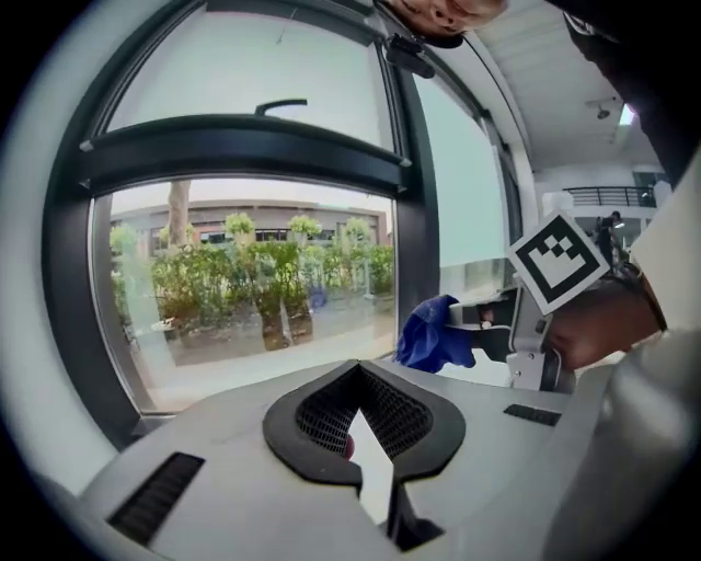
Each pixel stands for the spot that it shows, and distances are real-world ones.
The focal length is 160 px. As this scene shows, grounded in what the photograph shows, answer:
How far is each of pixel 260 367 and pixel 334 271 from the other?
1.198ft

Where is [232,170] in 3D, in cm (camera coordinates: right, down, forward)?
(-26.2, -23.8, 27.1)

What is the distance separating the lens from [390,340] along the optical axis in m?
0.629

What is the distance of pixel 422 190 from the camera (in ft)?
1.381

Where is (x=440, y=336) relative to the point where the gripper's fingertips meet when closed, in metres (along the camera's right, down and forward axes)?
(0.100, 0.017, 0.076)

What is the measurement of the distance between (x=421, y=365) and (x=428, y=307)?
8.1 centimetres

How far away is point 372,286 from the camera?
54.5cm

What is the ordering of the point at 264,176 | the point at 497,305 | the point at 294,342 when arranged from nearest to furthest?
the point at 497,305 < the point at 264,176 < the point at 294,342

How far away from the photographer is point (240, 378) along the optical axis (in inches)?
15.41

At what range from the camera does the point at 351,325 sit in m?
0.533

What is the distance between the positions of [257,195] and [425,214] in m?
0.447

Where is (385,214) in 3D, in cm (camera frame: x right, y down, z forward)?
(10.2, -21.8, 51.8)

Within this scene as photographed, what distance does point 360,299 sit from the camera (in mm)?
531

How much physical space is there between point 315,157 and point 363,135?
20.1 cm

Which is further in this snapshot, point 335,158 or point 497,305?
point 335,158

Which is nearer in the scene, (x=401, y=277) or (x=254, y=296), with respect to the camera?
(x=254, y=296)

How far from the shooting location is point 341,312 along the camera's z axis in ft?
1.670

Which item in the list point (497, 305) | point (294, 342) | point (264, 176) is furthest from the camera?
point (294, 342)

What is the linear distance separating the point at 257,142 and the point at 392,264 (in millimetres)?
500

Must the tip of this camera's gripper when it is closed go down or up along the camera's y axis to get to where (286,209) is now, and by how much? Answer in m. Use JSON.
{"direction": "up", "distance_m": 0.233}

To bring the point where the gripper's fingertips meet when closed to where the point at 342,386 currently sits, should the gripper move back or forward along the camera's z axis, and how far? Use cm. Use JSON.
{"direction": "back", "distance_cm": 2.4}

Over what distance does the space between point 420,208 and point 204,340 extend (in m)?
0.705

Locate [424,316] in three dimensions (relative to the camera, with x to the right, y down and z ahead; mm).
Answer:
(91, 47, 202)

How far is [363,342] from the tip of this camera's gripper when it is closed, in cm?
48.9

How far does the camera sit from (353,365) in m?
0.098

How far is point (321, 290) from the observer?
470 mm
